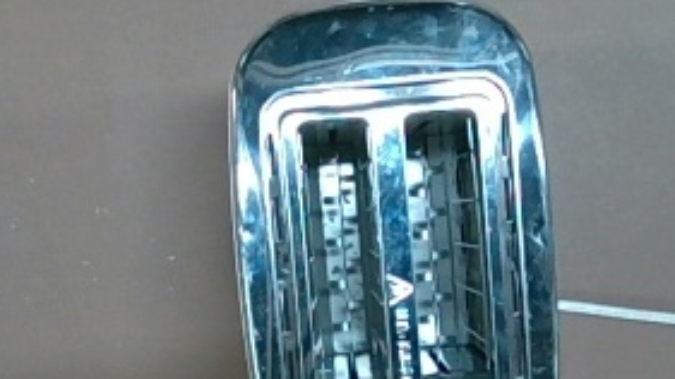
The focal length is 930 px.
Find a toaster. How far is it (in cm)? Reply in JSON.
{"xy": [395, 272], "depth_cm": 45.7}
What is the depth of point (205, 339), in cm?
64.0
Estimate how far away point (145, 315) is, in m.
0.639
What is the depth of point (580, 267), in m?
0.634
